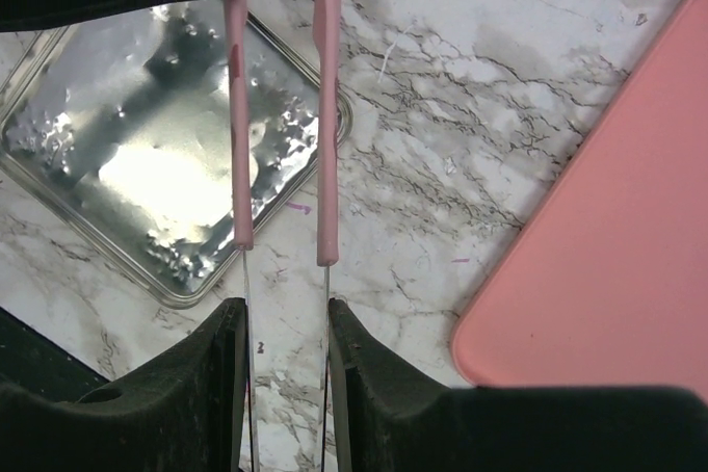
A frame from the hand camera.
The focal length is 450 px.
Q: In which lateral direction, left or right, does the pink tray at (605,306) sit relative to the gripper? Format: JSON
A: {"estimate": "right"}
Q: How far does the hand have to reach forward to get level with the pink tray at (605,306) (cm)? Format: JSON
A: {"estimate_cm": 9.1}
